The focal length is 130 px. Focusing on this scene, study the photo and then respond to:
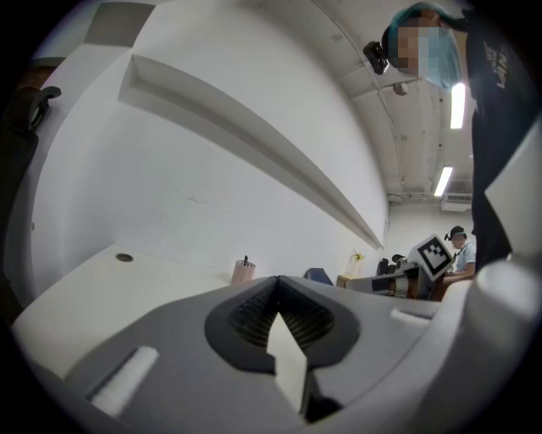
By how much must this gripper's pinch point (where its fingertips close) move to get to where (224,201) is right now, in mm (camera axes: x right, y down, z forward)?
(-239, -124, 481)

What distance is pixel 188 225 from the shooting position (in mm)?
495

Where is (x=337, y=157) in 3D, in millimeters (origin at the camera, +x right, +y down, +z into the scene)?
(529, -482, 926)

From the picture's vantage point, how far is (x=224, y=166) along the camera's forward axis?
1.901 ft

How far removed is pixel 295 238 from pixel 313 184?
45.2 centimetres

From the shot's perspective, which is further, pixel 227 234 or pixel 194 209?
pixel 227 234

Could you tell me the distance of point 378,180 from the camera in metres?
2.110

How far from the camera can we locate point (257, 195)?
0.695 m

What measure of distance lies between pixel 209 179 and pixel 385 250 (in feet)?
15.873

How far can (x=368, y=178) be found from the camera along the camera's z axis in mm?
1590

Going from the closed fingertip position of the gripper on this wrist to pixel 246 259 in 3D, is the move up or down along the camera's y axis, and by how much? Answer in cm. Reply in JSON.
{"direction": "down", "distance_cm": 14.1}

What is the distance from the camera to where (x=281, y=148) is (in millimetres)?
681

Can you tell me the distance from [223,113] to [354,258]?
6.718 feet

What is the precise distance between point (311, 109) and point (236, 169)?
0.683 metres

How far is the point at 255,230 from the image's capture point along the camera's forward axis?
2.287 ft

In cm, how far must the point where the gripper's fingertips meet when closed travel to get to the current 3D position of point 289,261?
80.6

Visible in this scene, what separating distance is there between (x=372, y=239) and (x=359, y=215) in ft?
5.351

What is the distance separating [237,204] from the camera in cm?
63.1

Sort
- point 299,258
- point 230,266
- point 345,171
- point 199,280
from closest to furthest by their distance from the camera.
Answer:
1. point 199,280
2. point 230,266
3. point 299,258
4. point 345,171

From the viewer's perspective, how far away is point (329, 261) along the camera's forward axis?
1.223 metres

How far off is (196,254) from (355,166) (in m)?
1.602

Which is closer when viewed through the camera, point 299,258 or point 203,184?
point 203,184

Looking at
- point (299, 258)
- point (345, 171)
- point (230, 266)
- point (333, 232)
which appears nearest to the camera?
point (230, 266)

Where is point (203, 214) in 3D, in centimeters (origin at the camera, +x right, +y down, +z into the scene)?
(-31.2, -0.9, 53.4)

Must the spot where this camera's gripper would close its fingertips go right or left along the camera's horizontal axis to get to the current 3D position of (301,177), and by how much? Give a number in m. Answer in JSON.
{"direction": "right", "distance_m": 0.206}

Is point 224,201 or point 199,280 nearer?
point 199,280

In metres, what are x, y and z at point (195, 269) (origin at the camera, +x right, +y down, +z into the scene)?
(-0.332, 0.228, 0.474)
